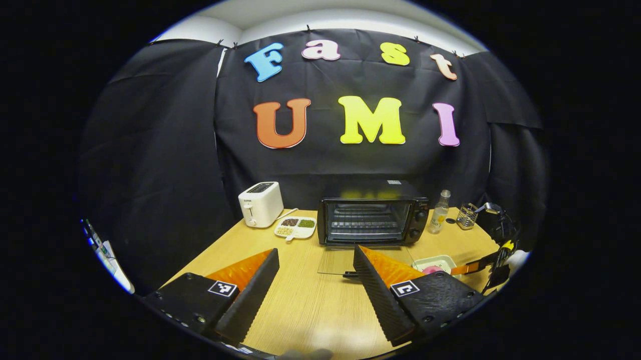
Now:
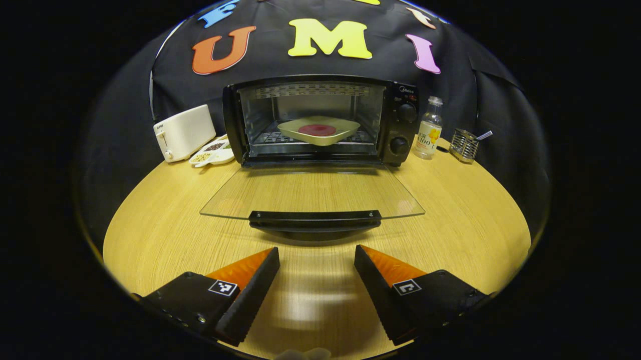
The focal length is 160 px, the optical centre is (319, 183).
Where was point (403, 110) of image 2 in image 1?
[419, 216]
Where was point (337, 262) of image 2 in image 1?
hidden
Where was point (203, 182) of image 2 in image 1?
[292, 250]
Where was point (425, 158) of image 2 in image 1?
[435, 233]
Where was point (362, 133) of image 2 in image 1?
[394, 223]
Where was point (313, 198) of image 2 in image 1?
hidden
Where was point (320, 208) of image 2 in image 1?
hidden
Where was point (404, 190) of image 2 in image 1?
[414, 259]
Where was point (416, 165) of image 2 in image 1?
[426, 240]
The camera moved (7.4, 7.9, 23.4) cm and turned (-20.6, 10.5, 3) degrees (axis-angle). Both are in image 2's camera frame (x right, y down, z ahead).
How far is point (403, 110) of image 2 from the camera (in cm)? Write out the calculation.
Same point in image 1: (419, 216)
Lens distortion: too large to triangulate
Depth ≈ 20.6 cm
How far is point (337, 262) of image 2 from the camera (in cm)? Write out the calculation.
Same point in image 1: hidden, so can't triangulate
Depth ≈ 15.1 cm
